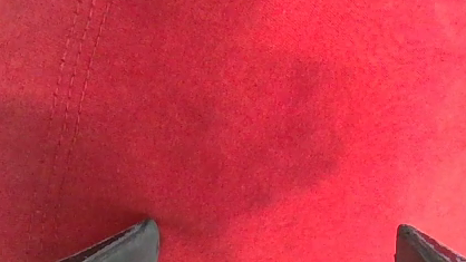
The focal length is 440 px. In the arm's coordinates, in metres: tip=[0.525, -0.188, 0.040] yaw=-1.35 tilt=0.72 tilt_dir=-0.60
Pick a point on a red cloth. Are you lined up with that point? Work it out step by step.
Red cloth: pixel (288, 85)
Where the gripper would land if lowered straight down: (247, 209)
Offset right in the image ≈ 0.018 m
Offset up in the image ≈ 0.045 m
Image right, in the arm's axes = (cos(yaw), sin(yaw)) = (cos(-1.35), sin(-1.35)) = (0.219, -0.976)
Image up, in the arm's axes = (-sin(yaw), cos(yaw)) = (0.976, 0.219)
Move = offset right × image right + offset up × image up = 0.018 × (0.219, -0.976) + 0.045 × (0.976, 0.219) = (0.048, -0.008) m
Target = tip + move = (0.525, -0.188) + (0.048, -0.008) = (0.573, -0.196) m
Length of the move = √(0.048² + (-0.008)²) = 0.049 m
Lined up (within 0.02 m)? 0.049 ≥ 0.02, so no
